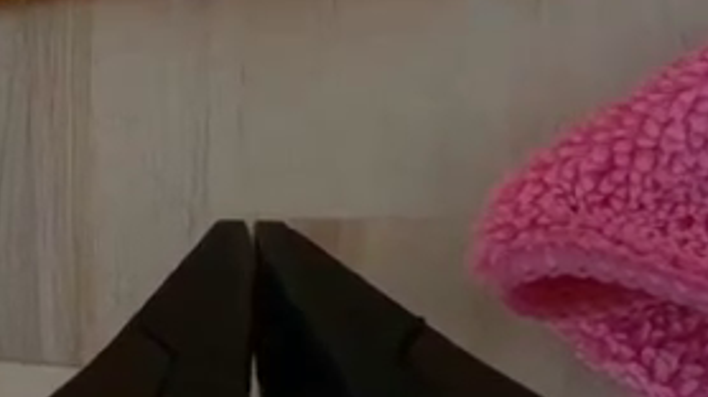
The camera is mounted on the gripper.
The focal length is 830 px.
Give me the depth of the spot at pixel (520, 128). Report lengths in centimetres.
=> 12.8 centimetres
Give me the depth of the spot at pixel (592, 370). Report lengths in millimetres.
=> 127 millimetres
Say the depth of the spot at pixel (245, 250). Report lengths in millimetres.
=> 95 millimetres
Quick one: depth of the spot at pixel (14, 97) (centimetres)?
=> 13.8 centimetres
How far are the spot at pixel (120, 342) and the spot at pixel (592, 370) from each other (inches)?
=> 3.1 inches
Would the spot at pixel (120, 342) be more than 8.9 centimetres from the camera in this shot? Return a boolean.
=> false
